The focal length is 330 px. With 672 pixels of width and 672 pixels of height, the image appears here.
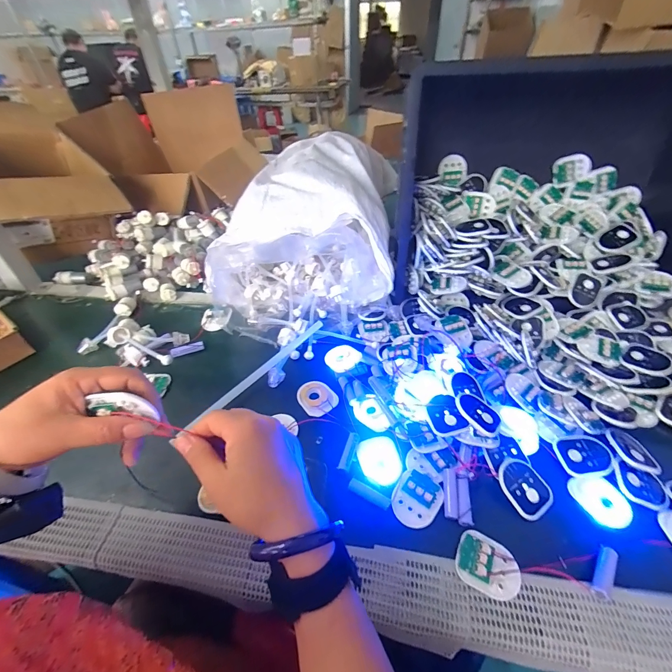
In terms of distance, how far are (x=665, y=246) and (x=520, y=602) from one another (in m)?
0.600

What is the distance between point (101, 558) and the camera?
33.7cm

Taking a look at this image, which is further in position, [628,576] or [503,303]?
[503,303]

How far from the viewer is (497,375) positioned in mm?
472

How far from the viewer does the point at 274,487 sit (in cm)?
23.9

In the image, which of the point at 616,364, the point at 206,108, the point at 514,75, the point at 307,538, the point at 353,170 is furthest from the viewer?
the point at 206,108

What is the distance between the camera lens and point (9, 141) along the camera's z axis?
0.769 meters

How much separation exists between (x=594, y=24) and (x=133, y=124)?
2.448m

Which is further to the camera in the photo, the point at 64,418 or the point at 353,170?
the point at 353,170

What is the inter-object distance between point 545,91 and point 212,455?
62.9cm

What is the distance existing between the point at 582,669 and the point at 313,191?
0.682m

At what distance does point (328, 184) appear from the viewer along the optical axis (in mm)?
578

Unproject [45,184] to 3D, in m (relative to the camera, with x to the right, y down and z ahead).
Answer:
(-0.557, -0.292, 0.635)

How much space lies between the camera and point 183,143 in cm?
109.5

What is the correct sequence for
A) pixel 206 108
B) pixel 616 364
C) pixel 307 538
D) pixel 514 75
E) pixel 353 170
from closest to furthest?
pixel 307 538 → pixel 514 75 → pixel 616 364 → pixel 353 170 → pixel 206 108

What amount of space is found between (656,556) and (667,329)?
0.353 metres

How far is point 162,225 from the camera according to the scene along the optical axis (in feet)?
2.422

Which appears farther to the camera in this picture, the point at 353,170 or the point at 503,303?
the point at 353,170

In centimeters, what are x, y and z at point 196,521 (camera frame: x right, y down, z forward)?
(-15.1, 20.2, 36.2)

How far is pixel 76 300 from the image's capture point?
0.649m

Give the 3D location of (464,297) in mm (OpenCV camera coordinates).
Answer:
(228, -69, 579)

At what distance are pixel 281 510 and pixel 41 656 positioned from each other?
0.162m

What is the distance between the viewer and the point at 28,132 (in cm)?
79.1
